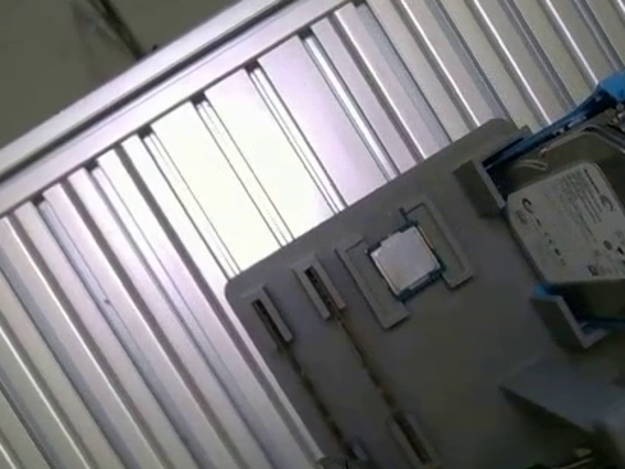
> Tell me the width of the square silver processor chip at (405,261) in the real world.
3.4 cm.
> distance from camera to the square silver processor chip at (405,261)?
35.8 cm.
